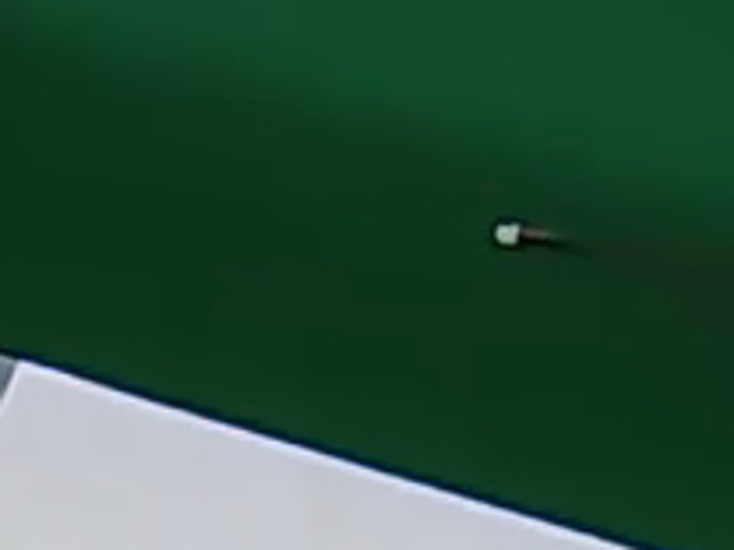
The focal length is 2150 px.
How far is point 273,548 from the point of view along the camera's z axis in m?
0.492

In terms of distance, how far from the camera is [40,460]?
489mm

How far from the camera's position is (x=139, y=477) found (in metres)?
0.489

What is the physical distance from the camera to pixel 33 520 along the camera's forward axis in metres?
0.481

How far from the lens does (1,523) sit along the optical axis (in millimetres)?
480

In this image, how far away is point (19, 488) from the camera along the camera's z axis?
0.485 m

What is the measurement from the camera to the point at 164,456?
0.493 metres
